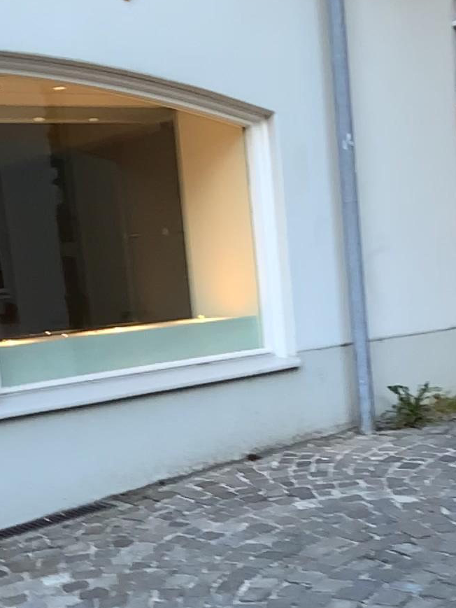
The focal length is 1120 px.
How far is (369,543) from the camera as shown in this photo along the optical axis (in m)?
3.74

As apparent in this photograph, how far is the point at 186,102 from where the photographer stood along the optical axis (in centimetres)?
499

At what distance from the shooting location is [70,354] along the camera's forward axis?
4806 millimetres

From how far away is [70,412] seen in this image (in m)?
4.54

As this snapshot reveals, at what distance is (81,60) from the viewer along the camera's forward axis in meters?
4.61

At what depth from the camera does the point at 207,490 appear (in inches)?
180

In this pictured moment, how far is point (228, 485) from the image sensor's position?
462cm
